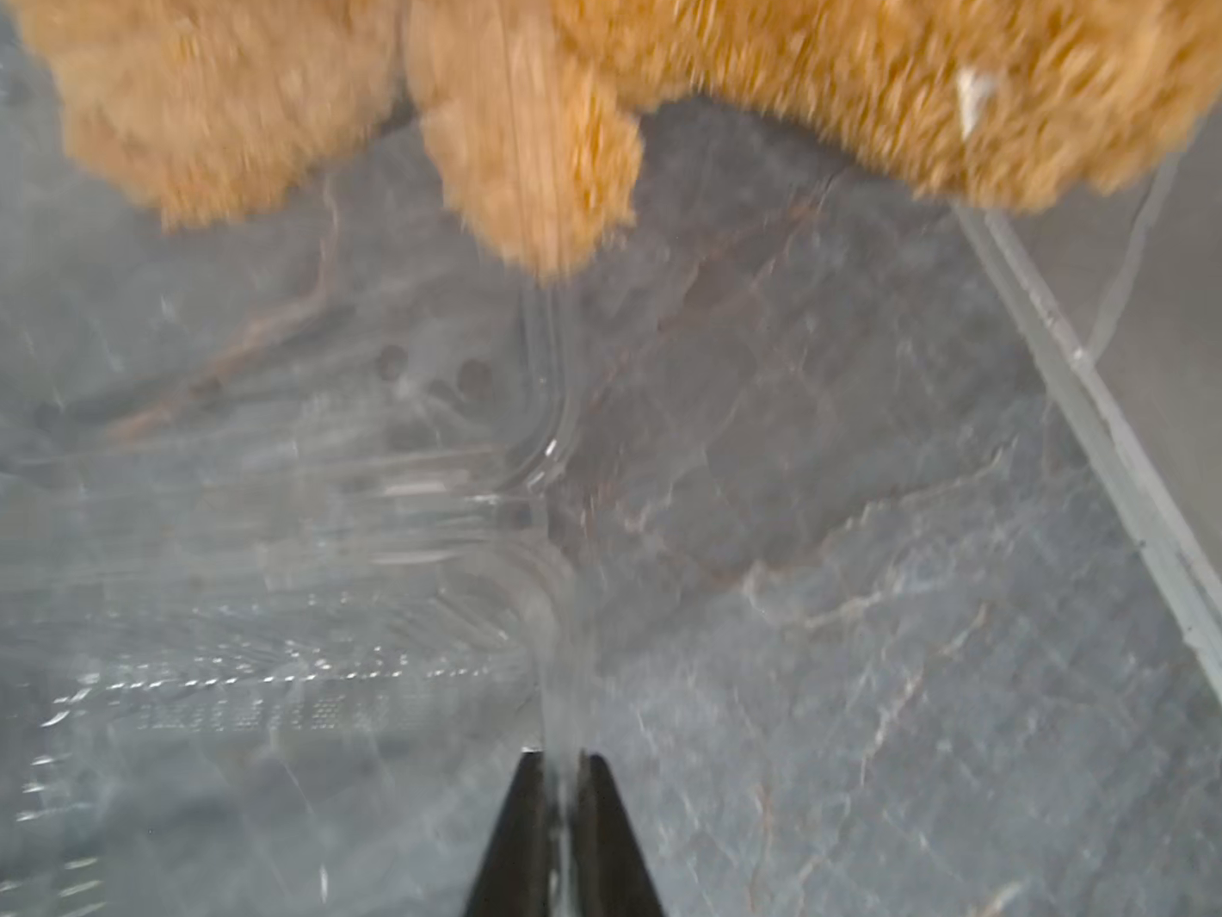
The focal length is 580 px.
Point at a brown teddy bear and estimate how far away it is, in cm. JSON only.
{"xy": [1006, 66], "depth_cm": 12.8}
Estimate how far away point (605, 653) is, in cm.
17.0
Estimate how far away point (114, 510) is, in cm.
17.0
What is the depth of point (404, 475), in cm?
17.8
